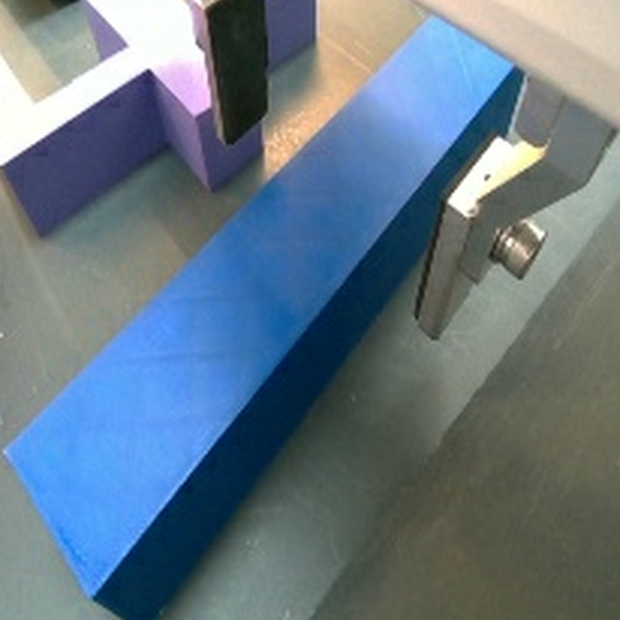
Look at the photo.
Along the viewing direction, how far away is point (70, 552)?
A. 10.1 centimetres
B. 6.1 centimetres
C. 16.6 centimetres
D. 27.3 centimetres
A.
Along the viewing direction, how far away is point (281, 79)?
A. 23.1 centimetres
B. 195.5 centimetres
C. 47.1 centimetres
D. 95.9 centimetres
A.
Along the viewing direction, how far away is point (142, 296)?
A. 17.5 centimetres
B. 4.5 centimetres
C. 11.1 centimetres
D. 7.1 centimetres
A.
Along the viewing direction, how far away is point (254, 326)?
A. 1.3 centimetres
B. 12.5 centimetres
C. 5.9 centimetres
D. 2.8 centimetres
B.
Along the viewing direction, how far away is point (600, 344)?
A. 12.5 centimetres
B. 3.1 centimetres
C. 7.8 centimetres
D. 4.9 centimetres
A.
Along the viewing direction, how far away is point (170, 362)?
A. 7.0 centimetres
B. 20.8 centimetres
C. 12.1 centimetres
C.
